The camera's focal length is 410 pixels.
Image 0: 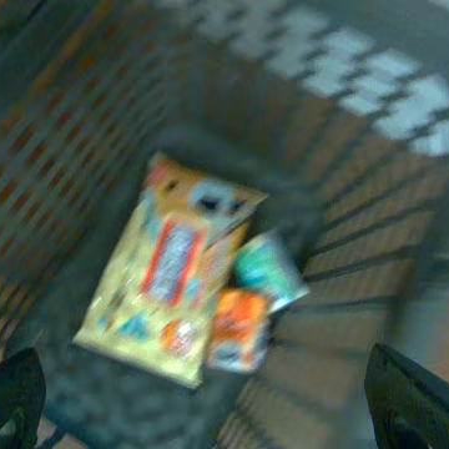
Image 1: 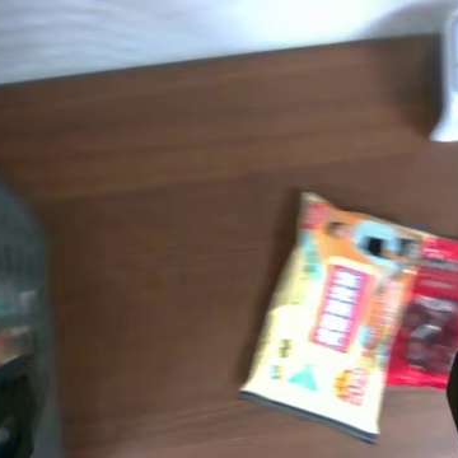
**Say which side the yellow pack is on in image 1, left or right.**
right

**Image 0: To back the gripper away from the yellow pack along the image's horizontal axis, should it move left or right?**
right

